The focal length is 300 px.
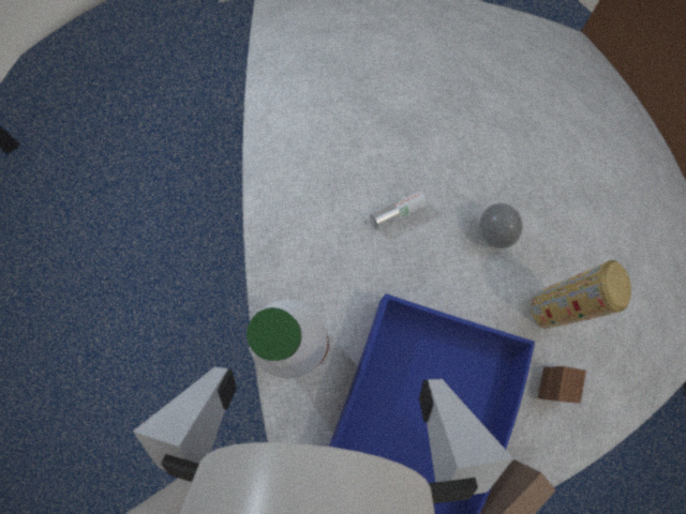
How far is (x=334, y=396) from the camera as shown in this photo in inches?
11.76

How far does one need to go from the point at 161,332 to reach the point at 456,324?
100.5 cm

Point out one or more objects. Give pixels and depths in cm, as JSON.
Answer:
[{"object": "bottle", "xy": [284, 337], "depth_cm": 15.9}, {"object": "block", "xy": [562, 383], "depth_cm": 26.3}, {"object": "tray", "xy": [430, 354], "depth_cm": 31.2}, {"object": "can", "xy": [583, 297], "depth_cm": 23.5}, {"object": "ball", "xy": [501, 225], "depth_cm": 31.2}, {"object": "battery", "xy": [398, 210], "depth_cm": 34.7}]

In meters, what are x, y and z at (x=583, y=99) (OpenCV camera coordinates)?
(0.576, -0.379, 0.491)

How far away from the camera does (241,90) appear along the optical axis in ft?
4.234

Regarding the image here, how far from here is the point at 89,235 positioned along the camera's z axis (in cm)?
102.9

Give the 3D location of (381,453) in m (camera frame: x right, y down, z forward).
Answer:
(0.041, 0.212, 0.276)

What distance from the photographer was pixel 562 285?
278 mm

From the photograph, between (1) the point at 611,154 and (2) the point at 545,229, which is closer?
(2) the point at 545,229

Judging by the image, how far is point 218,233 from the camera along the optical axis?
1.044 m

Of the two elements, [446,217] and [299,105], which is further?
[299,105]

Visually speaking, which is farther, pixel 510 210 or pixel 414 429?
pixel 510 210

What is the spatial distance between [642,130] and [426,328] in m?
0.878

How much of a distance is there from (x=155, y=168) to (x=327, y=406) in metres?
1.301

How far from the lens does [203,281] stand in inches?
38.86

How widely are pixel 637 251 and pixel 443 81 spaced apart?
1.573ft

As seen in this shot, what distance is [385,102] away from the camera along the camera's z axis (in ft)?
1.415

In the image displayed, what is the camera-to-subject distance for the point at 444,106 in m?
0.435
